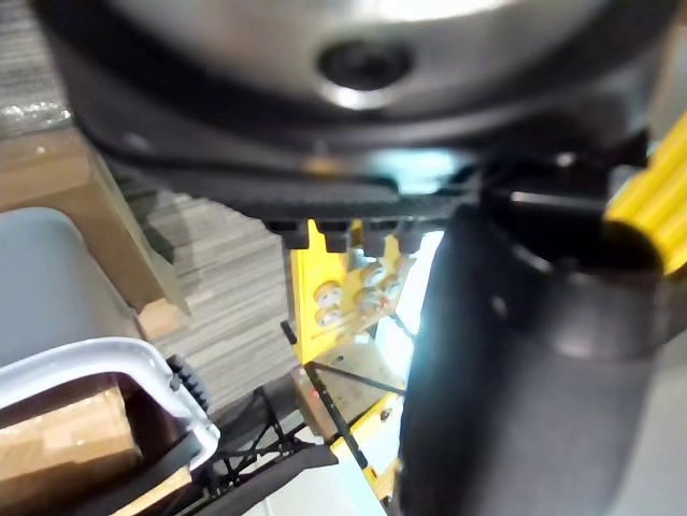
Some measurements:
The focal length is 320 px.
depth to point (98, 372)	31.9 centimeters
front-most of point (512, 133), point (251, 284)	Point (512, 133)
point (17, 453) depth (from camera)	31.0 centimeters
